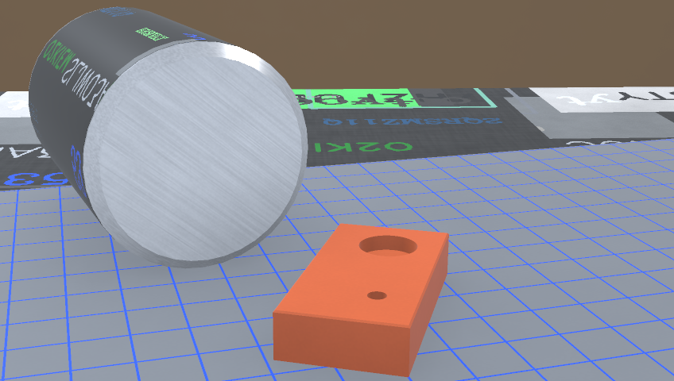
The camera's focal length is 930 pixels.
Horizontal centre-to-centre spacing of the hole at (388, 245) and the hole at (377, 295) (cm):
3.8
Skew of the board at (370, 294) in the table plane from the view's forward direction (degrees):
14
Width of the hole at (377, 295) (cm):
0.5
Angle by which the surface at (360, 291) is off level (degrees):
0
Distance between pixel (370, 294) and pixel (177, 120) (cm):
8.2
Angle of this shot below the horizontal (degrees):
18
